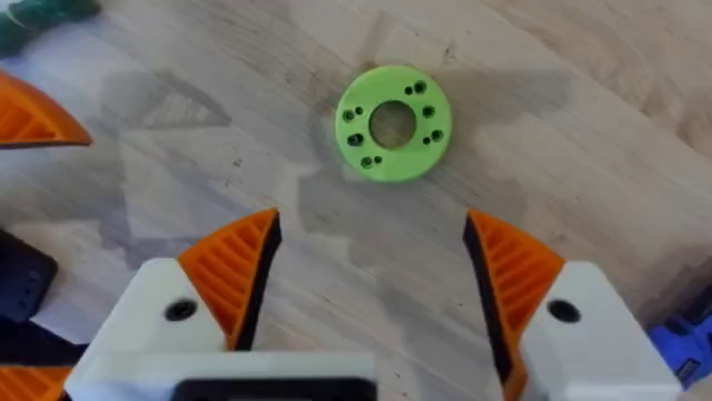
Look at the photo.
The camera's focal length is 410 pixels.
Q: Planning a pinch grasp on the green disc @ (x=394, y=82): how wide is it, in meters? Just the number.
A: 0.09
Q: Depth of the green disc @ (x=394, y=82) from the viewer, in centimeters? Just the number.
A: 30
